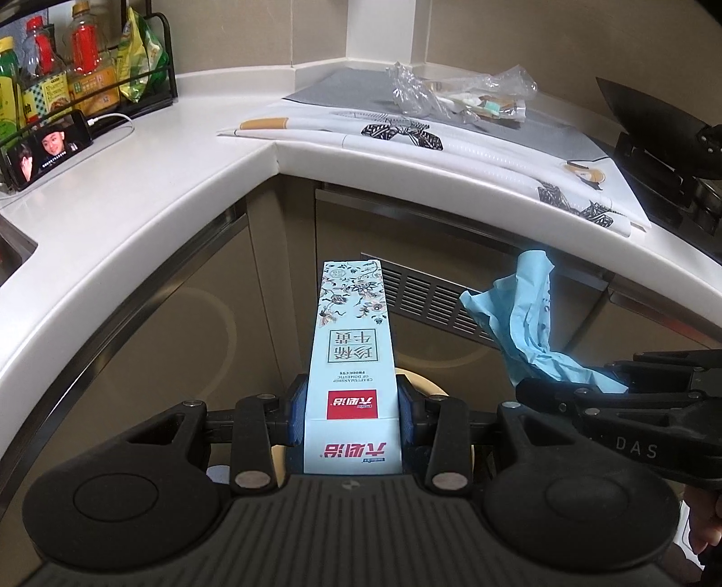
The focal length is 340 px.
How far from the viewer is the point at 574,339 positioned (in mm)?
356

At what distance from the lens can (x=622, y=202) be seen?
0.28m

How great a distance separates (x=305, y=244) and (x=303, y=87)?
314 millimetres

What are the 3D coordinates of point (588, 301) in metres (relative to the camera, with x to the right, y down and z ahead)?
(0.269, 0.001, 0.320)

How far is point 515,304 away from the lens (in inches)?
7.62

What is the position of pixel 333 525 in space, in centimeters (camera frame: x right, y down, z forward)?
(-0.4, 3.9, 4.8)

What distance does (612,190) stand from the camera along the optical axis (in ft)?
0.99

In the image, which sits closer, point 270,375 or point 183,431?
point 183,431

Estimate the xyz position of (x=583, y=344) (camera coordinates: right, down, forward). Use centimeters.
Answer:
(28.4, 5.5, 34.7)

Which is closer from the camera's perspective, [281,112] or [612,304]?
[612,304]

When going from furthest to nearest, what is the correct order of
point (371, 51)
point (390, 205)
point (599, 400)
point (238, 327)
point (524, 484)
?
1. point (371, 51)
2. point (238, 327)
3. point (390, 205)
4. point (599, 400)
5. point (524, 484)

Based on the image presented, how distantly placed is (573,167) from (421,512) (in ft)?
1.52

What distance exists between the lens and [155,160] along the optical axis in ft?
1.03

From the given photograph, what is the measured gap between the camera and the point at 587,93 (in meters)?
0.56

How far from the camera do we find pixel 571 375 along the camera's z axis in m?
0.16

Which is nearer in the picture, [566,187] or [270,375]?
[566,187]

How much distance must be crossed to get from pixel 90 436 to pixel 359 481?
27.8 cm

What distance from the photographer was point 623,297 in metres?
0.28

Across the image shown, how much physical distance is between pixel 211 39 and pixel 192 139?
1.091 feet

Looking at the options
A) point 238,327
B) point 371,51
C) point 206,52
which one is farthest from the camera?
point 371,51

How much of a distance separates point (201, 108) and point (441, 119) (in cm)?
40.9

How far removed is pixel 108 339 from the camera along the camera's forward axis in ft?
0.70

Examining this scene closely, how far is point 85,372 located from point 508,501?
27.7cm
